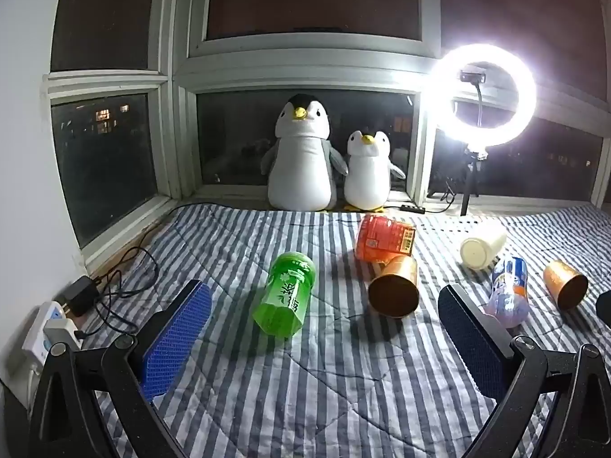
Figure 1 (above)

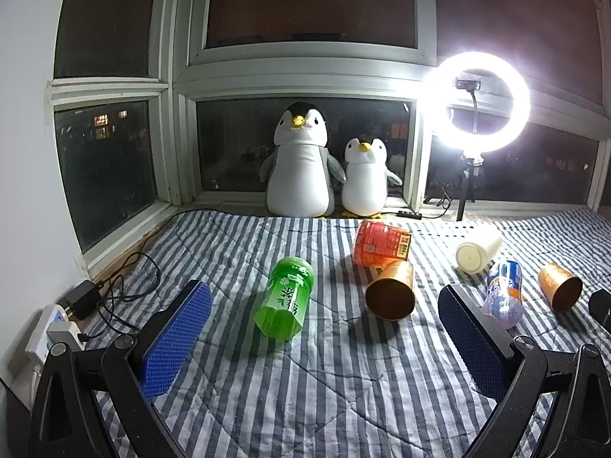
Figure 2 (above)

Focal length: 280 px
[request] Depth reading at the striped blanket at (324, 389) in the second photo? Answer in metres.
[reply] around 0.273 m
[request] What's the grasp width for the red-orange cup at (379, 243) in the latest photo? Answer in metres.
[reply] around 0.100 m
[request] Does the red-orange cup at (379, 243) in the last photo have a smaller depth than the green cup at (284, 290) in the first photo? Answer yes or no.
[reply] no
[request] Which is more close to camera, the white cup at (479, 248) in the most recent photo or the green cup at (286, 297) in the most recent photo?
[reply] the green cup
